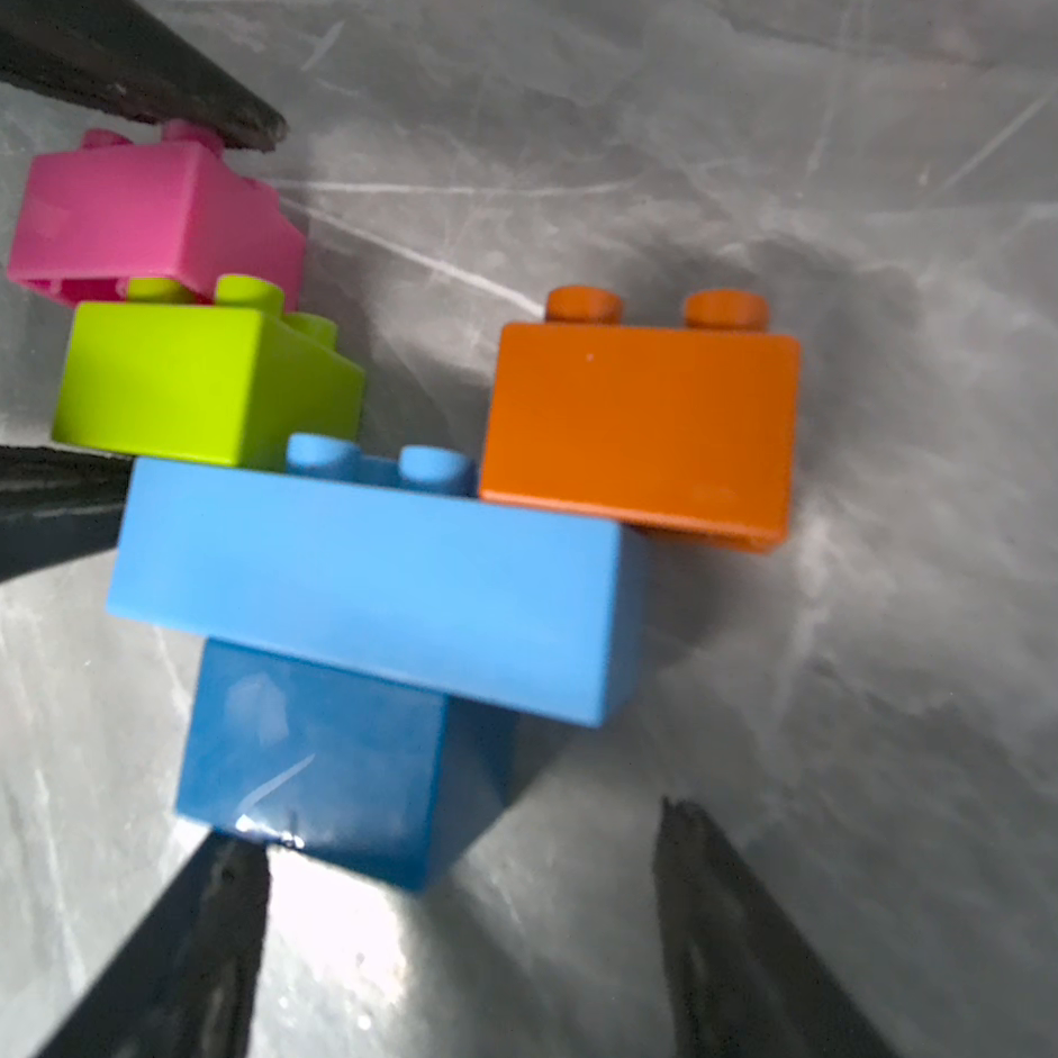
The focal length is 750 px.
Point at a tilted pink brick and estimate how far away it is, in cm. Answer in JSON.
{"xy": [154, 229], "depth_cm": 10.1}
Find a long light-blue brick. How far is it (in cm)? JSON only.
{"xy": [377, 604], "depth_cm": 8.0}
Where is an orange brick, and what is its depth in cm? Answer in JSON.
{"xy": [640, 414], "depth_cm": 7.9}
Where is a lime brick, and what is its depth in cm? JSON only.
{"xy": [202, 381], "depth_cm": 9.4}
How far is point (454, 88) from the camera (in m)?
0.129
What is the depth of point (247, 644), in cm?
8.5
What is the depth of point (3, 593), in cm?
14.0
